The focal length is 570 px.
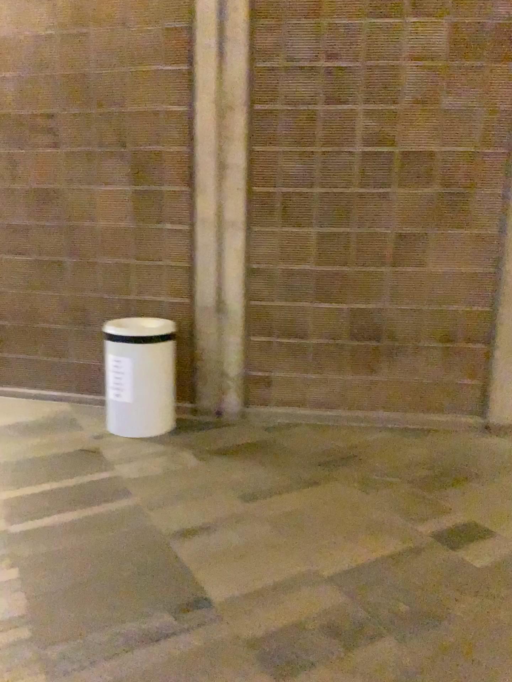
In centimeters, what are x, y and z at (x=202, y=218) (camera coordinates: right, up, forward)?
(-35, 77, 381)

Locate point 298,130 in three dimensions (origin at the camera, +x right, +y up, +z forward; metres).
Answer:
(0.28, 1.32, 3.68)

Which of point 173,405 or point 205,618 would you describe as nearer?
point 205,618

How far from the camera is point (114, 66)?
375 centimetres

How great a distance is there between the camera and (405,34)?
353 centimetres

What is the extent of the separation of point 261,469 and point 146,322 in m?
1.27

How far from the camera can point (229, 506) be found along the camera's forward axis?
9.06 feet

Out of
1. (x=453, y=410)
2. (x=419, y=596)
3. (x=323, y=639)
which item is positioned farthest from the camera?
(x=453, y=410)

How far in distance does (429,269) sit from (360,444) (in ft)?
4.15

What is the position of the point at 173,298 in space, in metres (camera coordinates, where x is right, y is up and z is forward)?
(-0.57, 0.25, 3.98)

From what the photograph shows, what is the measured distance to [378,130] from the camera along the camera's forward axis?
3654mm

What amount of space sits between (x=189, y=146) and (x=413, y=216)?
154 cm

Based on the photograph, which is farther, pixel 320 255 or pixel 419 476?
pixel 320 255

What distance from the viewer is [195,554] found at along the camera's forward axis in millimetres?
2357

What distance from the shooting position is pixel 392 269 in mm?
3828

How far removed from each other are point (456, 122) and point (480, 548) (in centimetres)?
257

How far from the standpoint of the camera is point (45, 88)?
12.7 ft

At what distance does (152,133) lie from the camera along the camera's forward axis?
379 centimetres

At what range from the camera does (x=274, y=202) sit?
379cm

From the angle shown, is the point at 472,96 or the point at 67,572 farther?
the point at 472,96

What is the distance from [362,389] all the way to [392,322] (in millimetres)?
511

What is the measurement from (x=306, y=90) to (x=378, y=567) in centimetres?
284

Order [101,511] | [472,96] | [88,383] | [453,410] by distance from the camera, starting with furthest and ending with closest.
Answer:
[88,383] > [453,410] > [472,96] > [101,511]
